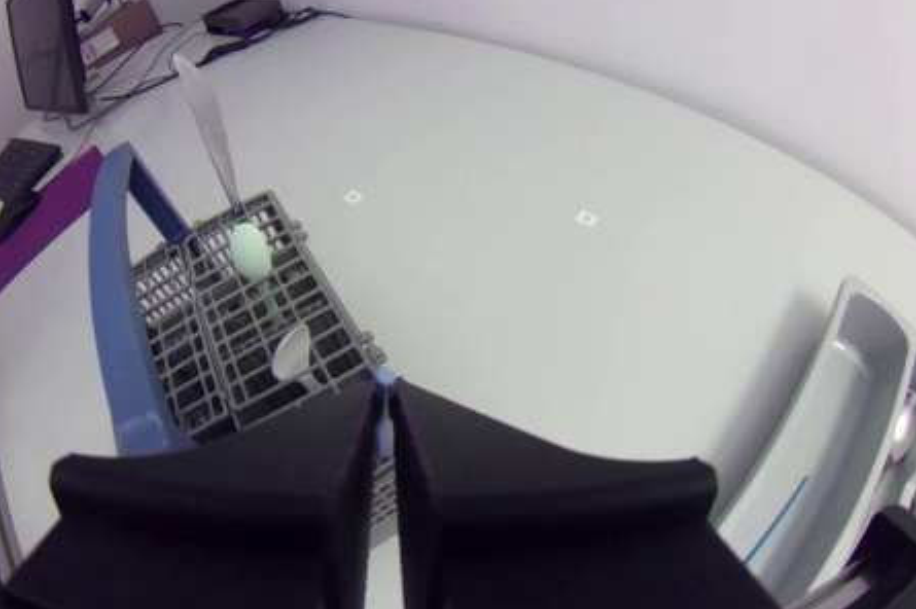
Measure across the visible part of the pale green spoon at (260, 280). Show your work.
Physical span: about 5.6 cm
Edges: (238, 224), (275, 316)
Span in pixels = sqrt((275 - 238)^2 + (316 - 224)^2) = 99 px
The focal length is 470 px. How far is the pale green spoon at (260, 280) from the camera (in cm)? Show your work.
Distance from the camera = focal length * physical span / span in pixels = 470 * 5.6 / 99 = 26.6 cm
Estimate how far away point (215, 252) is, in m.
0.29
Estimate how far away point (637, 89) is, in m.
0.52
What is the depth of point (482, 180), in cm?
46.2
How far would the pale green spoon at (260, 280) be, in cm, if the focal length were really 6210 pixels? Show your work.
Distance from the camera = focal length * physical span / span in pixels = 6210 * 5.6 / 99 = 351.3 cm
